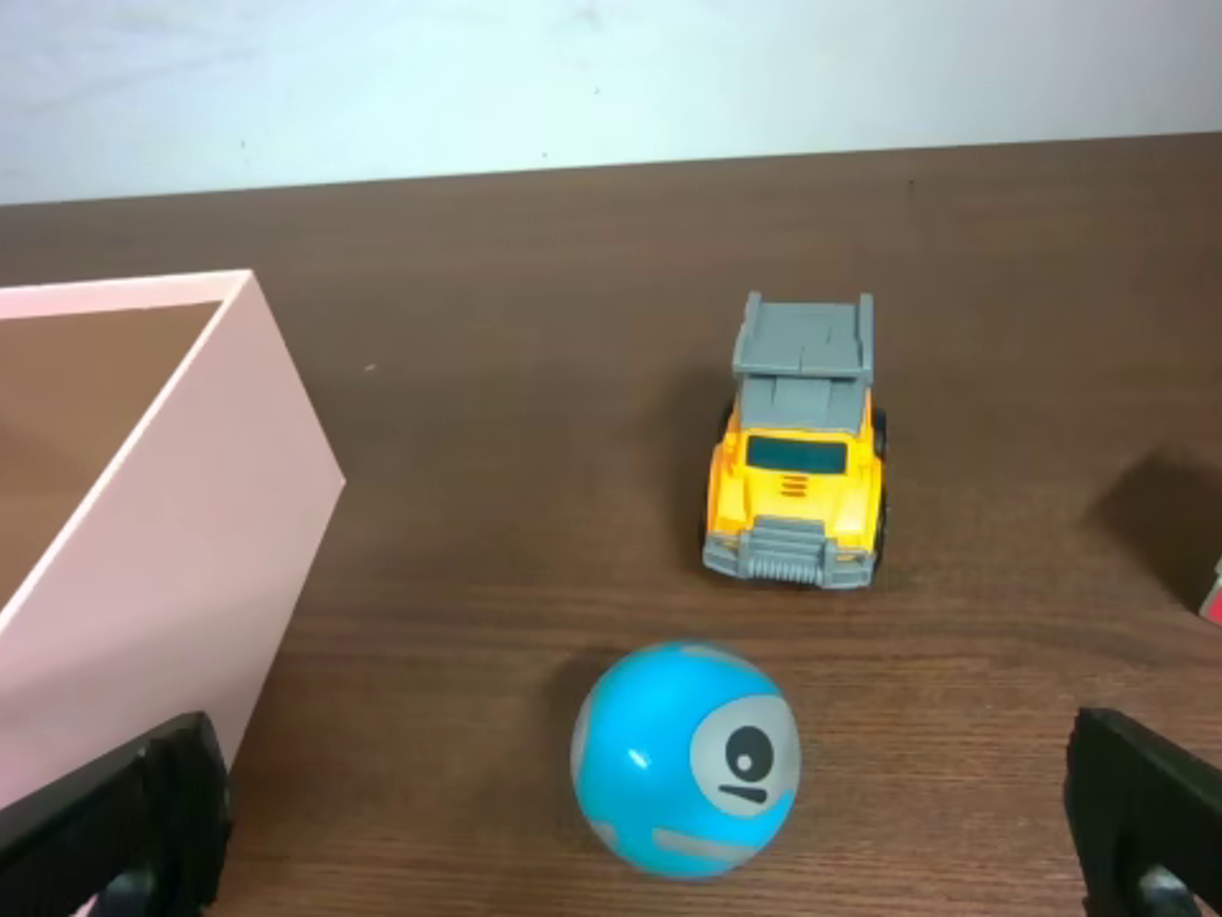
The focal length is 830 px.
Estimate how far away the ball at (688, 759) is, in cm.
21.0
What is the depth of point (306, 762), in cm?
26.1
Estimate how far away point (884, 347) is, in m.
0.400
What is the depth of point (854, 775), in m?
0.242
